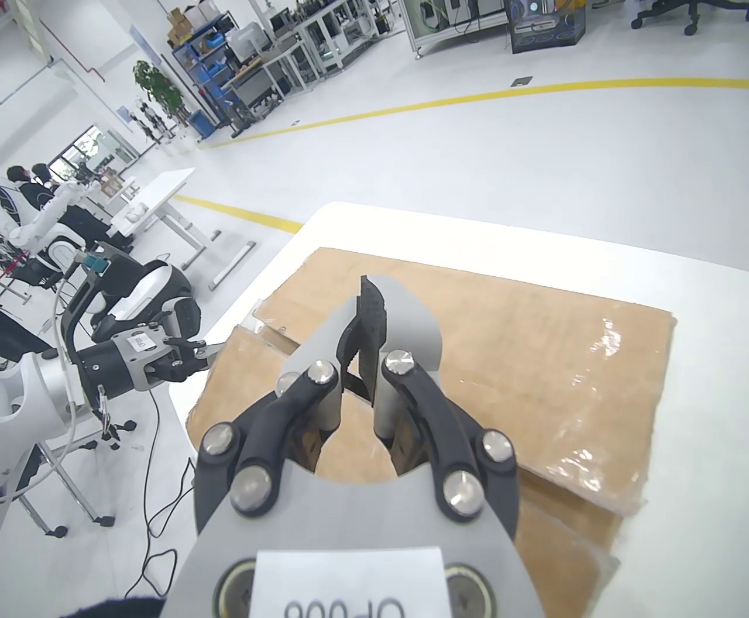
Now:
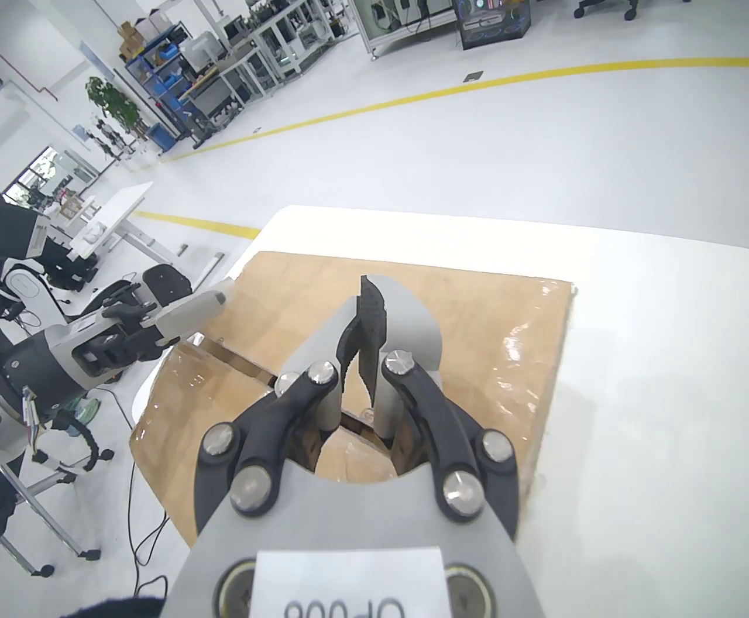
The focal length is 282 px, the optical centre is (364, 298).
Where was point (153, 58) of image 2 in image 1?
[199, 46]
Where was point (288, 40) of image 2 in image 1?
[332, 34]
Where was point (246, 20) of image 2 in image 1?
[292, 12]
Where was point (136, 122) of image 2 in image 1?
[178, 108]
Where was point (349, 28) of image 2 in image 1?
[394, 26]
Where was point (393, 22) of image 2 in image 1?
[441, 21]
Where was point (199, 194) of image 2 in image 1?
[235, 182]
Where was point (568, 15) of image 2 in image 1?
[625, 25]
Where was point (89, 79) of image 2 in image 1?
[136, 63]
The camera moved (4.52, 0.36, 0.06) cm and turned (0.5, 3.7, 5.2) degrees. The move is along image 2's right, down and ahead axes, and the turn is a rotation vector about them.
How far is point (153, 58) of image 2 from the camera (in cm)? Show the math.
Same point in image 1: (199, 46)
Lens distortion: too large to triangulate
Depth ≈ 429.2 cm
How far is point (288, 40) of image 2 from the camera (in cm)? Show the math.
Same point in image 1: (332, 34)
Lens distortion: too large to triangulate
Depth ≈ 379.6 cm
